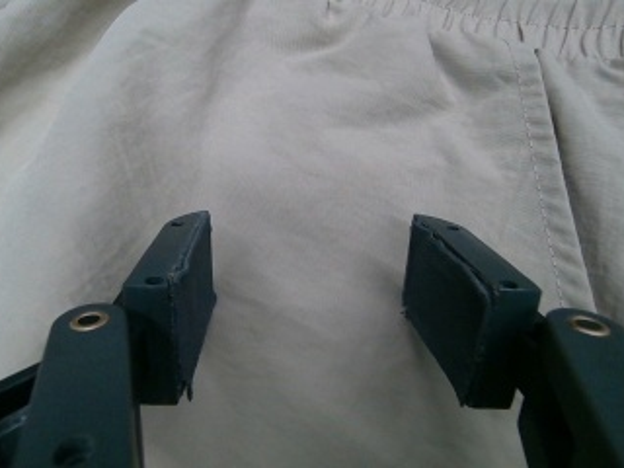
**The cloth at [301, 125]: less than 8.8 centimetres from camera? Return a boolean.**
False

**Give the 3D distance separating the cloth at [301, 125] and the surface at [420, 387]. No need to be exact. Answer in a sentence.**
Between the cloth at [301, 125] and the surface at [420, 387], the distance is 0.11 metres.

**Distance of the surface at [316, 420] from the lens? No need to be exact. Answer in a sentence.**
The camera sees the surface at [316, 420] at a depth of 0.11 metres.

